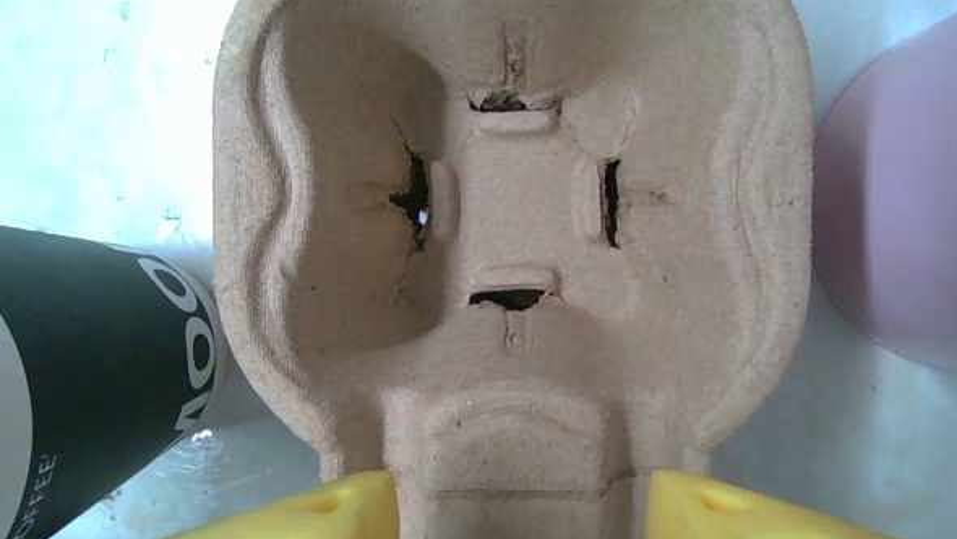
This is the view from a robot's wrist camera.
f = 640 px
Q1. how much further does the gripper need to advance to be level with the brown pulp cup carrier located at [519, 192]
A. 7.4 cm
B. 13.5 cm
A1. A

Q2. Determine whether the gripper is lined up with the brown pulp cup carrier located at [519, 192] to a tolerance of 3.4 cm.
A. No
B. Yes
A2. B

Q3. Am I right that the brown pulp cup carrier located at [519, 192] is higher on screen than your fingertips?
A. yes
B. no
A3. A

